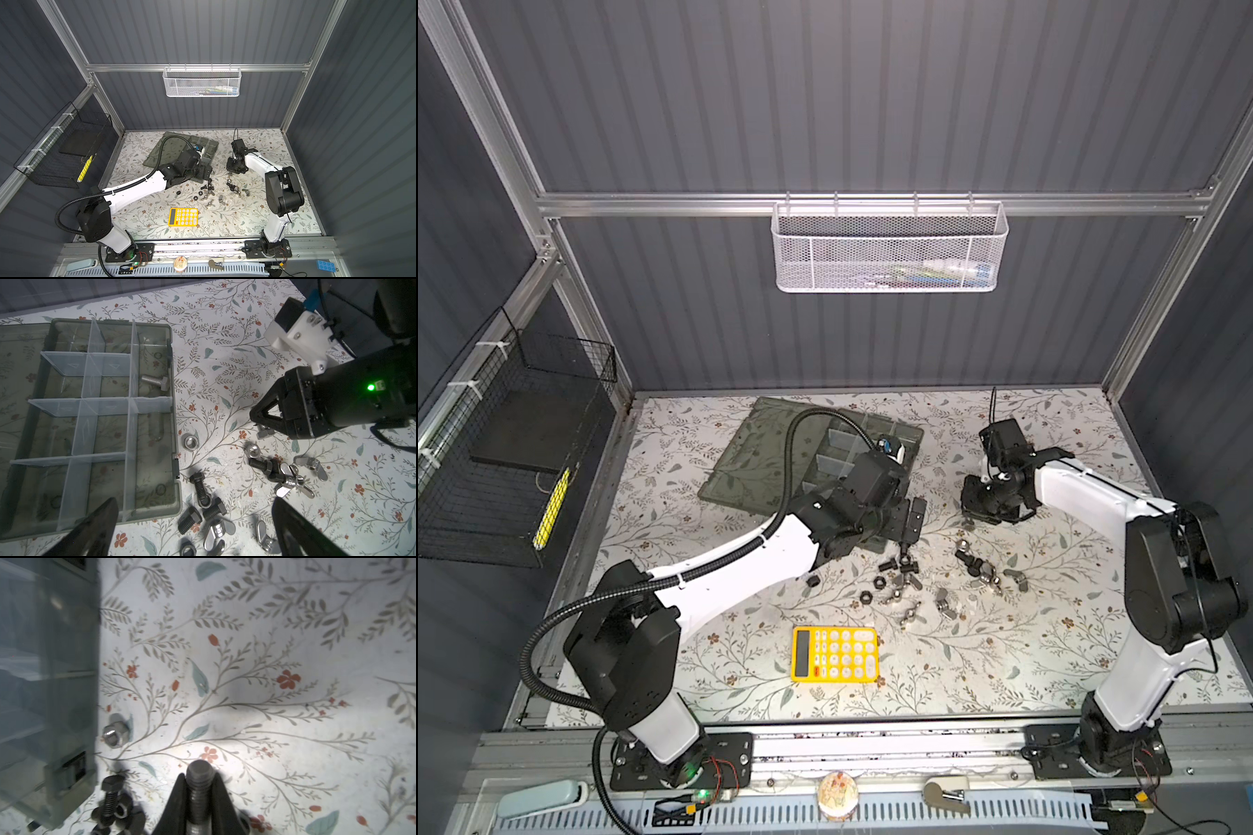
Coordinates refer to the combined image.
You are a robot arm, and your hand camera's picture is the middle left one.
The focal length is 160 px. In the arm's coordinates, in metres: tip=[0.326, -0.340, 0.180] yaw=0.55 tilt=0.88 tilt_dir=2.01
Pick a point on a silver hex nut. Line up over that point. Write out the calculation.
Silver hex nut: at (191, 442)
Where the gripper would land: (181, 498)
Offset right in the picture: about 0.018 m
Offset up in the picture: about 0.081 m
Picture right, in the arm's axes = (cos(yaw), sin(yaw)) = (cos(0.55), sin(0.55)) = (0.853, 0.523)
Picture up, in the arm's axes = (-sin(yaw), cos(yaw)) = (-0.523, 0.853)
Move = offset right * picture right + offset up * picture up = 0.018 * (0.853, 0.523) + 0.081 * (-0.523, 0.853) = (-0.027, 0.079) m
Target = tip + move = (0.326, -0.340) + (-0.027, 0.079) = (0.299, -0.261) m
Length of the move = sqrt((-0.027)^2 + 0.079^2) = 0.083 m
Lined up before the move (within 0.02 m)? 0.083 >= 0.02, so no
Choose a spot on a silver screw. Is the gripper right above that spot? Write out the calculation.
Silver screw: at (155, 381)
Where the gripper would land: (181, 498)
Offset right in the picture: about -0.051 m
Offset up in the picture: about 0.183 m
Picture right, in the arm's axes = (cos(yaw), sin(yaw)) = (cos(0.55), sin(0.55)) = (0.853, 0.523)
Picture up, in the arm's axes = (-sin(yaw), cos(yaw)) = (-0.523, 0.853)
Move = offset right * picture right + offset up * picture up = -0.051 * (0.853, 0.523) + 0.183 * (-0.523, 0.853) = (-0.139, 0.129) m
Target = tip + move = (0.326, -0.340) + (-0.139, 0.129) = (0.187, -0.211) m
Length of the move = sqrt((-0.139)^2 + 0.129^2) = 0.190 m
Lined up (within 0.02 m)? 0.190 >= 0.02, so no
